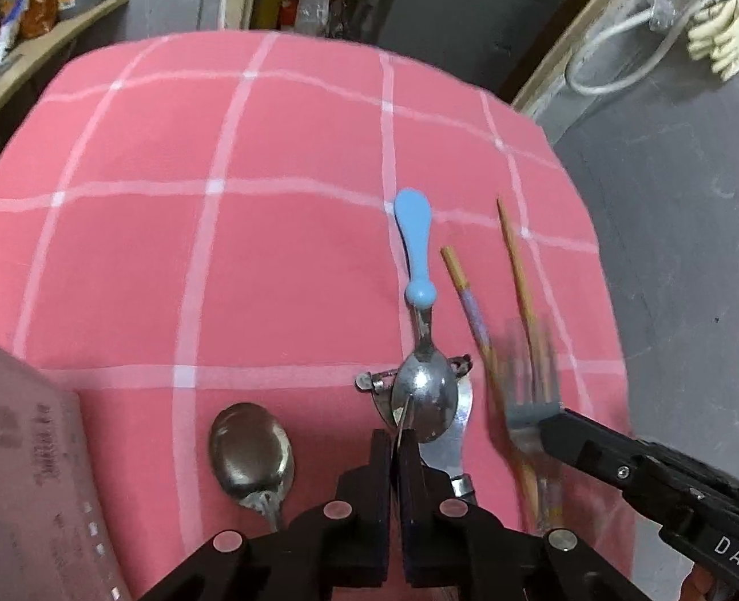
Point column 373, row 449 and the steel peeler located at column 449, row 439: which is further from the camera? The steel peeler located at column 449, row 439.
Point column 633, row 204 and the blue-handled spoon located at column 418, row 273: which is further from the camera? Point column 633, row 204.
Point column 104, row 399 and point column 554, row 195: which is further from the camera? Point column 554, row 195.
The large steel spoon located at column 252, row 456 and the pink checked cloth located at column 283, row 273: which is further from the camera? The pink checked cloth.
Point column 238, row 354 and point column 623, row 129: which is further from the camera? Point column 623, row 129.
